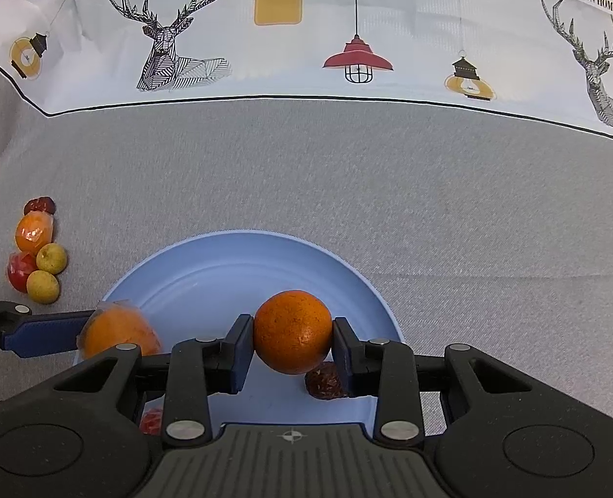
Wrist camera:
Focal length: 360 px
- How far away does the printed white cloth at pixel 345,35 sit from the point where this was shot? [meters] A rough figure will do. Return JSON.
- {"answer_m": 0.39}
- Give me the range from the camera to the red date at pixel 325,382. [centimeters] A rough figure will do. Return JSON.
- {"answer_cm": 19}
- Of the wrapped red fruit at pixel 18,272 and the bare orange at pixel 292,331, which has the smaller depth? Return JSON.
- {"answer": "bare orange"}
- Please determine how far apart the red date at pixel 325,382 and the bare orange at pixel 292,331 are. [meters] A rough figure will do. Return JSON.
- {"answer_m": 0.07}
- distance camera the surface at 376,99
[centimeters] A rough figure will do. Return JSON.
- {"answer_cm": 36}
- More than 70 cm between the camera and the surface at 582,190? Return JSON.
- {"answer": false}
